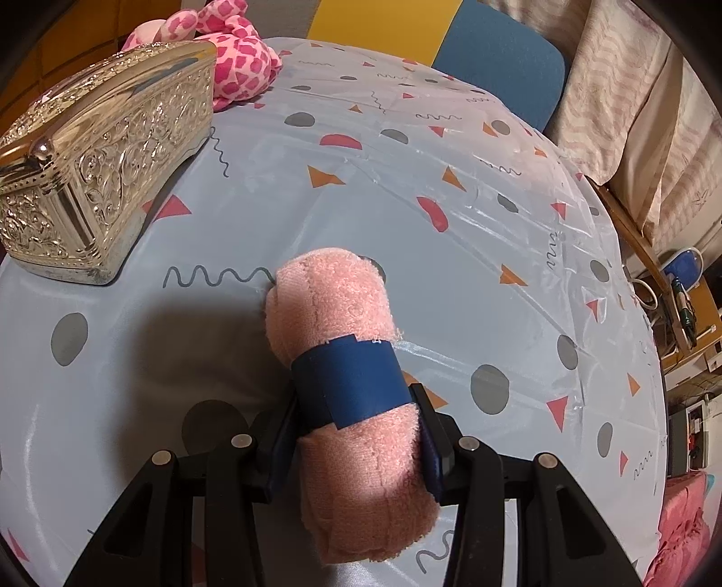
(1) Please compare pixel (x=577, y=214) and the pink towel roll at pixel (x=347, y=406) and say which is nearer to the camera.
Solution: the pink towel roll at pixel (x=347, y=406)
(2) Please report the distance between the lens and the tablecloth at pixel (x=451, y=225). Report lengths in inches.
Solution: 8.0 in
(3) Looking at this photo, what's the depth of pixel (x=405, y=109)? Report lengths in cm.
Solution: 30.2 cm
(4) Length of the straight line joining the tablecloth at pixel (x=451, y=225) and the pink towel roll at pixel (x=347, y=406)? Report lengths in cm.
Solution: 17.3 cm
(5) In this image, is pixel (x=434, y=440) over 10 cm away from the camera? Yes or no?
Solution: no
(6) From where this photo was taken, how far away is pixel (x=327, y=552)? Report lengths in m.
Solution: 0.071 m
